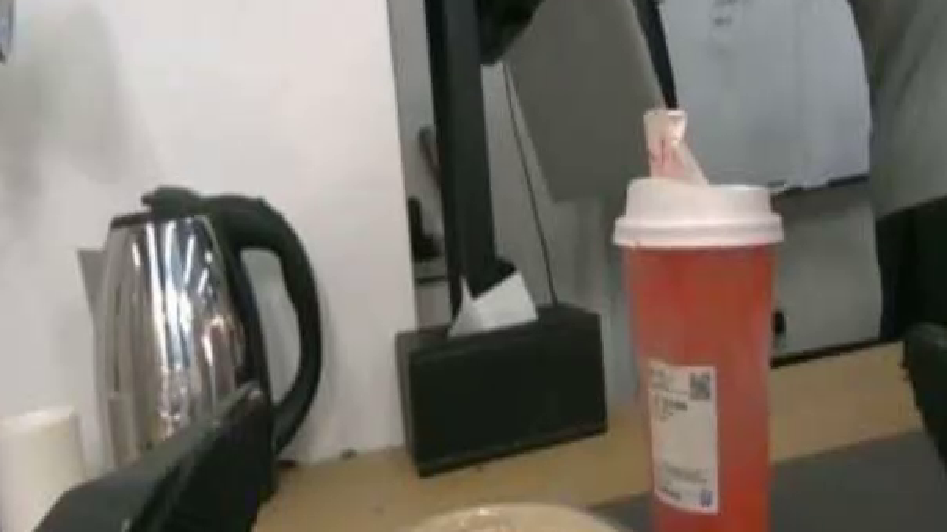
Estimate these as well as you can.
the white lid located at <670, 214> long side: 7.3 centimeters
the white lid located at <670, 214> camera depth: 36.8 centimeters
